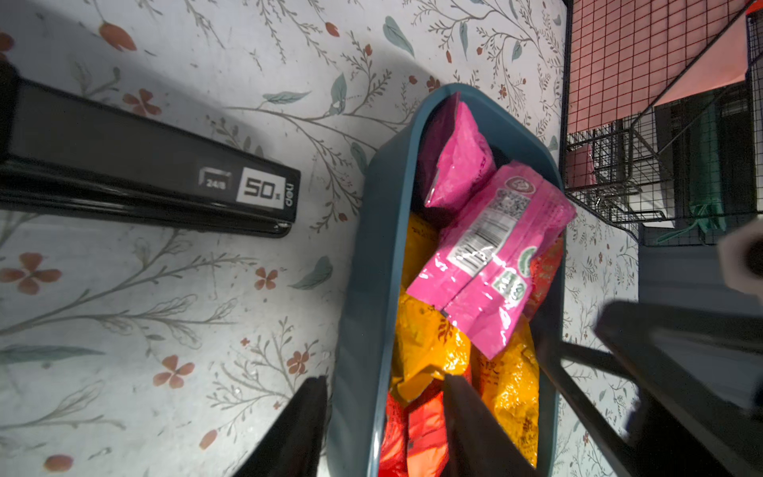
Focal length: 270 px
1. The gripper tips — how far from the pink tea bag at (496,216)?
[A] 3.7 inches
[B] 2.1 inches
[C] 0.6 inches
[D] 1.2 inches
[A]
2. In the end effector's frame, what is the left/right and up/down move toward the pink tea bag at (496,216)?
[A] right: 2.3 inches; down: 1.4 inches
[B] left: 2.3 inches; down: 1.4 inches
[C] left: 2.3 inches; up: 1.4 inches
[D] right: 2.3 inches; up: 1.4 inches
[D]
